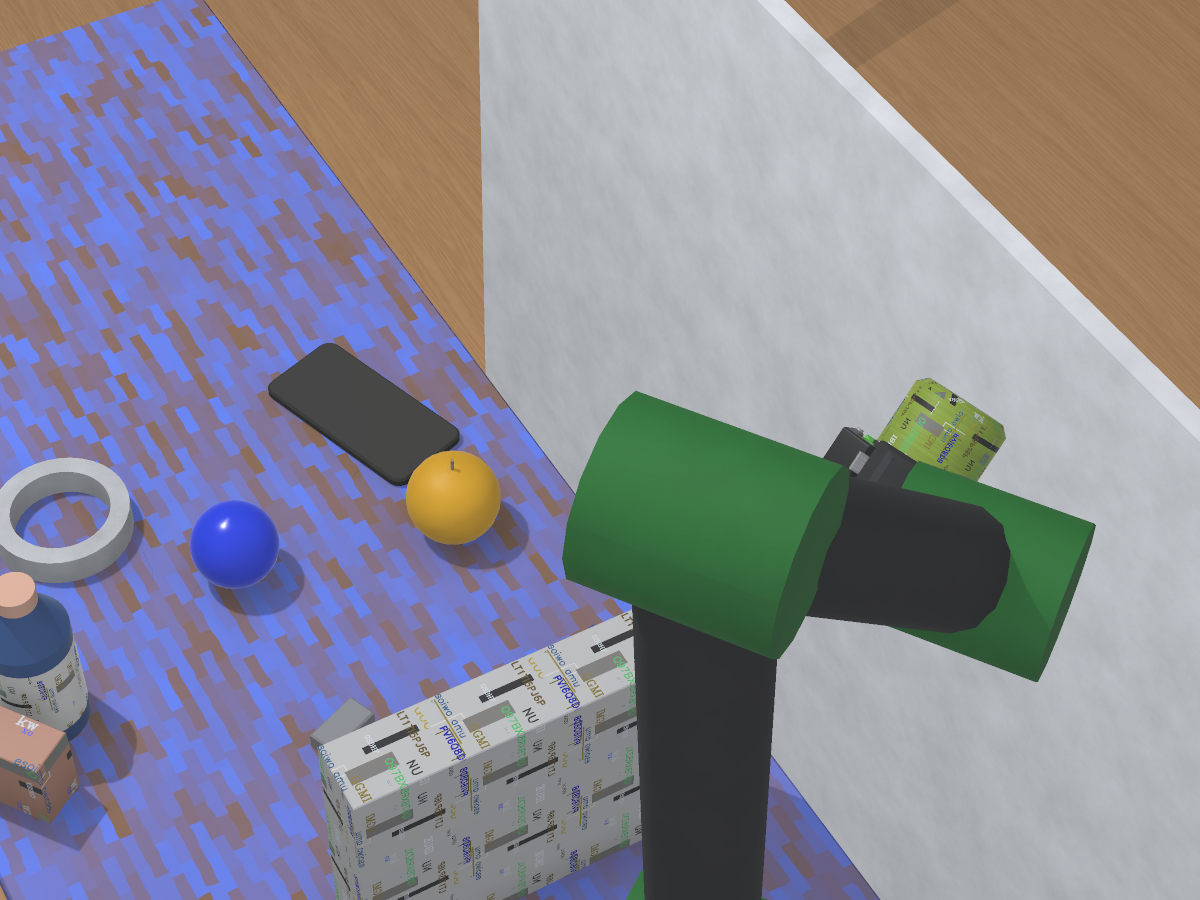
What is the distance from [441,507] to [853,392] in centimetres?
46.3

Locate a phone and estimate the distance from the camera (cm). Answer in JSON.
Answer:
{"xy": [363, 413], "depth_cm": 182.0}

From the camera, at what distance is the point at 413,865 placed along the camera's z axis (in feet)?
4.711

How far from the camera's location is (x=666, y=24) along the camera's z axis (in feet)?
6.706

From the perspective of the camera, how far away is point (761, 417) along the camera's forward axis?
7.151ft

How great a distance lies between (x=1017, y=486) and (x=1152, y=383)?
0.225m

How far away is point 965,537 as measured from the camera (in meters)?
1.047

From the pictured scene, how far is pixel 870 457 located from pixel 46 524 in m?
0.727

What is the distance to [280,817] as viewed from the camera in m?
1.579

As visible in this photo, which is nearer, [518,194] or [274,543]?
[274,543]

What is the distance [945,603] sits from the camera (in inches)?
41.05

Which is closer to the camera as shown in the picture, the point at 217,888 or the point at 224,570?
the point at 217,888

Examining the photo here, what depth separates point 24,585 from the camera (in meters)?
1.525

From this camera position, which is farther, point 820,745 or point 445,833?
point 820,745

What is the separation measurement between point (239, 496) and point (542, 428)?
99.4cm

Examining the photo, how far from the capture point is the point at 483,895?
59.49 inches

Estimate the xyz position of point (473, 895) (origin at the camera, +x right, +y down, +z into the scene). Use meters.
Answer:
(-0.084, 0.297, 1.504)

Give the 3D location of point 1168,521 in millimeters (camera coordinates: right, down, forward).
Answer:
(412, 52, 1638)
